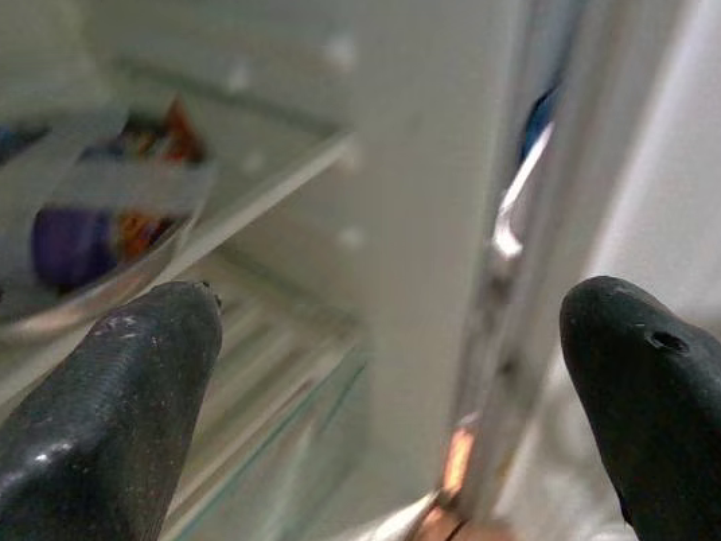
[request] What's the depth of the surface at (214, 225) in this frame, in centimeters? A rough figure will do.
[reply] Close to 28 cm.
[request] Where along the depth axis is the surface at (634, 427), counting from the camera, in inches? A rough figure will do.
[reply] That's 3 in.
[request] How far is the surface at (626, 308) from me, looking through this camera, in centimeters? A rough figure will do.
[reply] Its depth is about 8 cm.
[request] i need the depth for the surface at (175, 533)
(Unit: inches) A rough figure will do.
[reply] Somewhere near 13 in.
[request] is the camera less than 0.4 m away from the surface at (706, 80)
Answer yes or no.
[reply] Yes.
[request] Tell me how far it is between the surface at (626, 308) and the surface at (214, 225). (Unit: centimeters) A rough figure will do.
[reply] Just about 23 cm.
